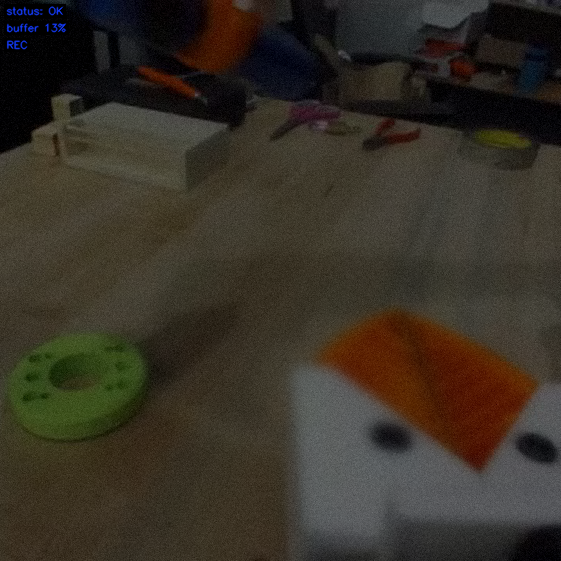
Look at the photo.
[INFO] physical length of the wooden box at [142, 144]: 20.9 cm.
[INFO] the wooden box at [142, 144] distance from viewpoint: 68.2 cm.
